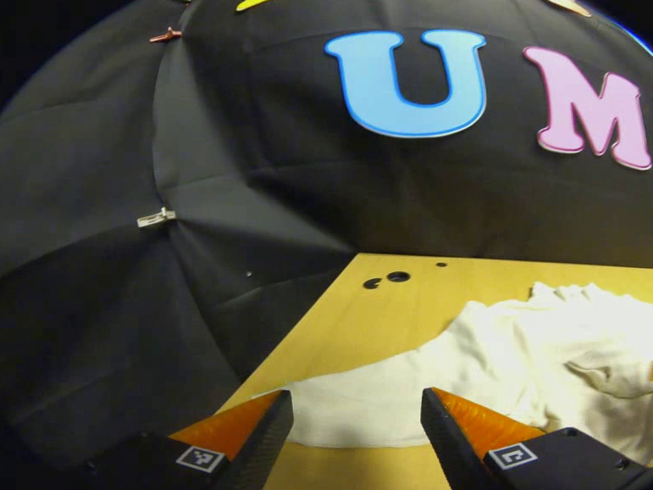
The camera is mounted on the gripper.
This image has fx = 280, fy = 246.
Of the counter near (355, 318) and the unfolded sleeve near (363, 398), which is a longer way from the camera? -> the counter
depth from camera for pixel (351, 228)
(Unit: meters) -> 0.694 meters
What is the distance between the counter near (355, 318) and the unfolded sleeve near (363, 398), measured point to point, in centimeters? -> 20.9 centimeters
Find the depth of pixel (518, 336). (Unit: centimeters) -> 31.7 centimeters
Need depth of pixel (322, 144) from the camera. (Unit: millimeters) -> 581 millimeters
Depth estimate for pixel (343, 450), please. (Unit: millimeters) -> 209 millimeters
